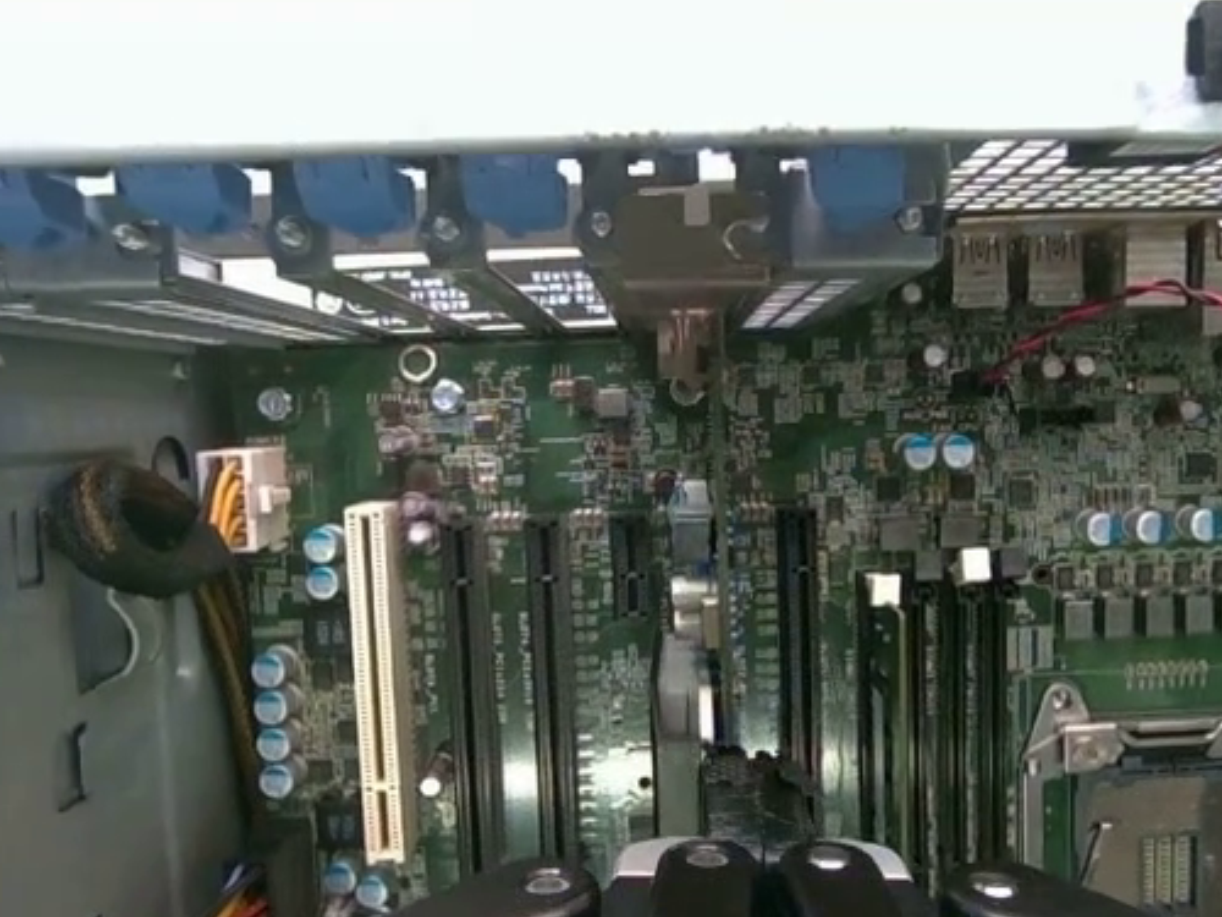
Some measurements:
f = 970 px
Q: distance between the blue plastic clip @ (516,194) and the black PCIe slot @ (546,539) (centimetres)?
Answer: 13.1 centimetres
